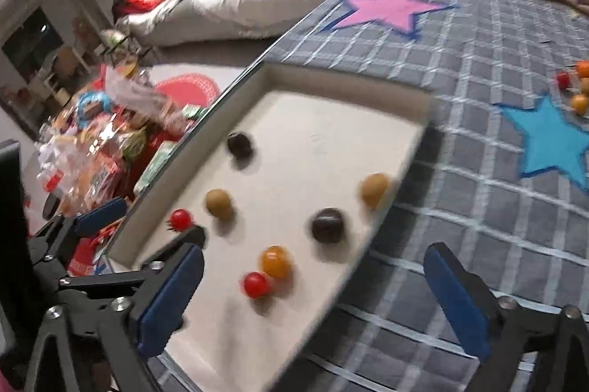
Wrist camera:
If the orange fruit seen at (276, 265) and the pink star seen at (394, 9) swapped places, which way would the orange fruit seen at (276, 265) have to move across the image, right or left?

right

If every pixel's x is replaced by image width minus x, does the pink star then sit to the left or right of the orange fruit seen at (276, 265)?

left

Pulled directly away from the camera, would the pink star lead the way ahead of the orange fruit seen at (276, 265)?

yes

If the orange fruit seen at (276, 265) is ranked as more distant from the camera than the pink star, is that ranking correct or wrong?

wrong

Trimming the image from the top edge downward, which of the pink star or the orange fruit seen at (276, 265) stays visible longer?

the orange fruit

